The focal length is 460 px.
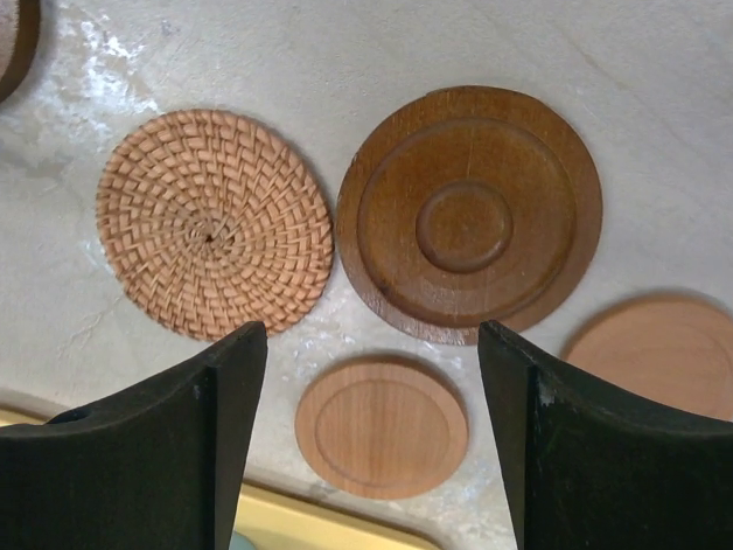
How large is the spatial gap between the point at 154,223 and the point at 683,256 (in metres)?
0.234

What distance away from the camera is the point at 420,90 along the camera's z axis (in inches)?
7.16

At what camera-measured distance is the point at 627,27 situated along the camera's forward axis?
16.8 cm

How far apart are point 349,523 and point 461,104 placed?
0.230 m

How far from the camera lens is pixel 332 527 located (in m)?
0.268

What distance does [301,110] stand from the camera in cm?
18.8

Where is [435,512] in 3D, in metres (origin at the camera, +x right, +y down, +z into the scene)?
(0.040, 0.137, 0.261)

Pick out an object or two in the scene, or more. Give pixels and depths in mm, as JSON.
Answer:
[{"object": "woven coaster", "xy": [214, 238], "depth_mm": 207}, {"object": "small light coaster", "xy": [382, 427], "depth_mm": 235}, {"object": "dark wooden coaster", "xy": [469, 211], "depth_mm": 192}]

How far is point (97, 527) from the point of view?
0.064m

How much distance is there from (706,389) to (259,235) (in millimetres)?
222

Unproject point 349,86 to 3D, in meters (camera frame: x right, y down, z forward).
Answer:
(-0.007, -0.075, 0.184)

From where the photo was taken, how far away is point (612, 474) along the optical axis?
66 mm

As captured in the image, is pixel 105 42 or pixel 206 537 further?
pixel 105 42

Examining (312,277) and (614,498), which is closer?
(614,498)

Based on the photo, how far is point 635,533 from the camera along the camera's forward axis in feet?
0.211

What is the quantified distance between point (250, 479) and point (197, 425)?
0.635ft

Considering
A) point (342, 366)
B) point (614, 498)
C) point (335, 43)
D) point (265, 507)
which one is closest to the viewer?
point (614, 498)

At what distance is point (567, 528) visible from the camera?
0.267 feet
